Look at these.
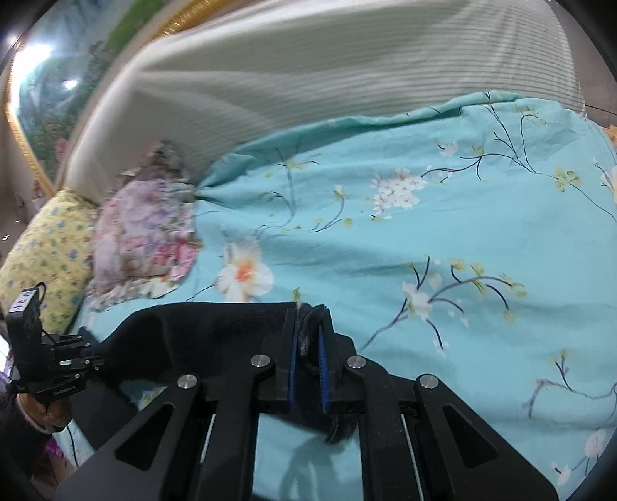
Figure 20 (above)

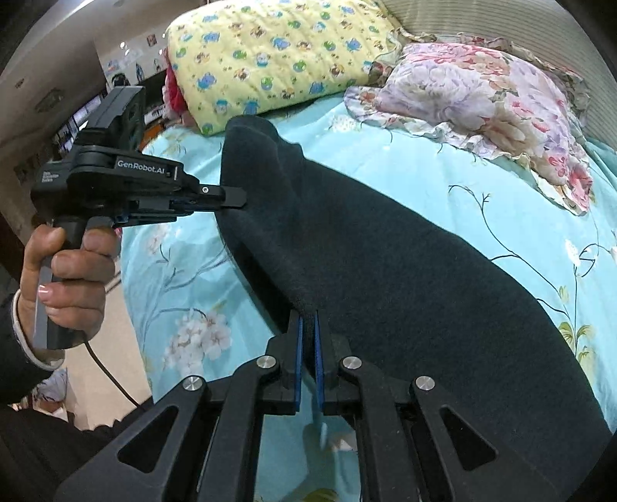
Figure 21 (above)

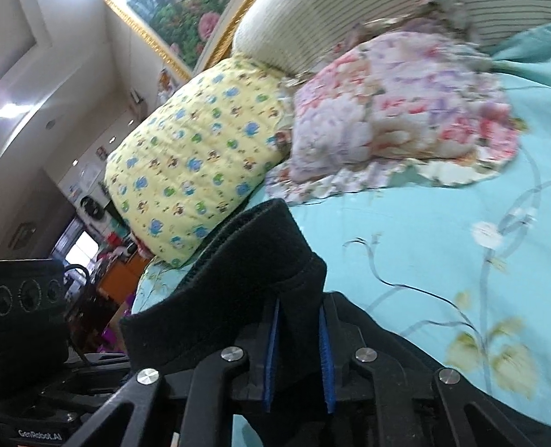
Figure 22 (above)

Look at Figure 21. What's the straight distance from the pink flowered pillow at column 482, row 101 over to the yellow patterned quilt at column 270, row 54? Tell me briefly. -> Around 15.3 in, point to point.
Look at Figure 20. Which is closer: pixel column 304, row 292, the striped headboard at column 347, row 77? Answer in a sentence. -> Pixel column 304, row 292 is the nearer one.
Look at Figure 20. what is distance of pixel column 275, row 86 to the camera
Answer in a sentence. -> It's about 12.5 in away.
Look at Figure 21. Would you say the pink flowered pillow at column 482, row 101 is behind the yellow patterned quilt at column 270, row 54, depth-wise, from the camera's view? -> no
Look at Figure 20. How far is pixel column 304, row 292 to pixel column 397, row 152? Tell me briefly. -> Approximately 9.2 in.
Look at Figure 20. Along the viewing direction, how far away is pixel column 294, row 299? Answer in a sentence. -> The depth is 9.5 in.
